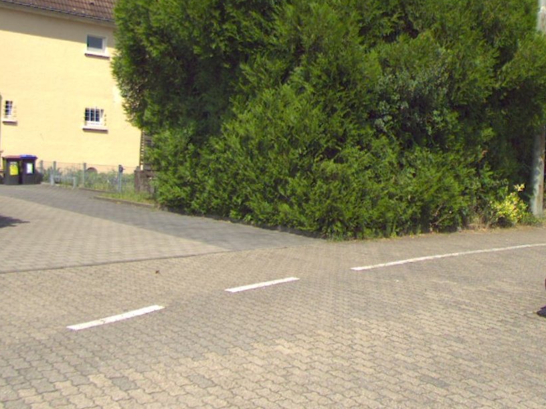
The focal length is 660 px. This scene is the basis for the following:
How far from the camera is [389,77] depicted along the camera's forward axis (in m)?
11.7

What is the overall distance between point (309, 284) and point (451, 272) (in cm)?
218

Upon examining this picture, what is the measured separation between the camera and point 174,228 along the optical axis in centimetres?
1201

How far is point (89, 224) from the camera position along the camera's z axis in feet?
40.1

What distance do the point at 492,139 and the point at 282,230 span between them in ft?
16.1

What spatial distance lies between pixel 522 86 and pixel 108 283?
9791mm

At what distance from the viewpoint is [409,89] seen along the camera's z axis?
38.1 feet

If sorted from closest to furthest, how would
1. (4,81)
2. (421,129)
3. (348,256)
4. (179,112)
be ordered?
(348,256), (421,129), (179,112), (4,81)

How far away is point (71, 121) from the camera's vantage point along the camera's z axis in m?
26.2

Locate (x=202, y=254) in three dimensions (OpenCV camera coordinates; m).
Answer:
(-0.99, 0.67, 9.41)

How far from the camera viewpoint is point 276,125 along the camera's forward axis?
11.9 meters

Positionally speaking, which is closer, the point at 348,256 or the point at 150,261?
the point at 150,261

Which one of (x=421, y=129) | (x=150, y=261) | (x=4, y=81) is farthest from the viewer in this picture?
(x=4, y=81)

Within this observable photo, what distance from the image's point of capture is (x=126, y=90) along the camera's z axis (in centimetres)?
1555

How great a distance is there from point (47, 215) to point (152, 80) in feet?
12.1

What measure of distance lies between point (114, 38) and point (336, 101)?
251 inches

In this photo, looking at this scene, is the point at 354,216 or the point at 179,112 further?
the point at 179,112

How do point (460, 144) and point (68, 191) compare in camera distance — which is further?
point (68, 191)

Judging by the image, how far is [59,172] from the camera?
81.5ft

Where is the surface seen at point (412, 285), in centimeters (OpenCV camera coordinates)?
(161, 89, 763)

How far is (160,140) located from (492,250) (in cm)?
787

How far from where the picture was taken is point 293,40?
1164cm

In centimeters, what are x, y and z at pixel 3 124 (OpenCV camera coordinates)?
(-989, -284, 2459)
